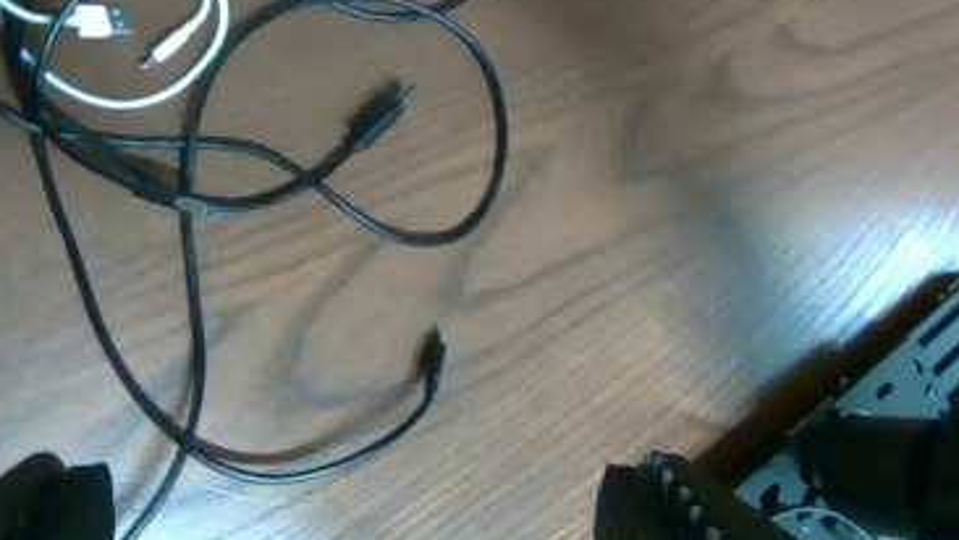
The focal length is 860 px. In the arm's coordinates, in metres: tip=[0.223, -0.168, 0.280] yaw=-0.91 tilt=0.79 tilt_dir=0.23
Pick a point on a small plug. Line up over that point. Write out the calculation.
Small plug: at (381, 114)
Going straight down, the gripper lands at: (87, 435)
Error right in the image: about 0.129 m
Error up in the image: about 0.158 m
Image right, in the arm's axes = (cos(yaw), sin(yaw)) = (cos(-0.91), sin(-0.91)) = (0.614, -0.790)
Image up, in the arm's axes = (-sin(yaw), cos(yaw)) = (0.790, 0.614)
Move = error right * image right + error up * image up = 0.129 * (0.614, -0.790) + 0.158 * (0.790, 0.614) = (0.204, -0.005) m
Target = tip + move = (0.223, -0.168) + (0.204, -0.005) = (0.427, -0.173) m
Length of the move = sqrt(0.204^2 + (-0.005)^2) = 0.204 m
Already lined up (within 0.02 m)? 0.204 >= 0.02, so no
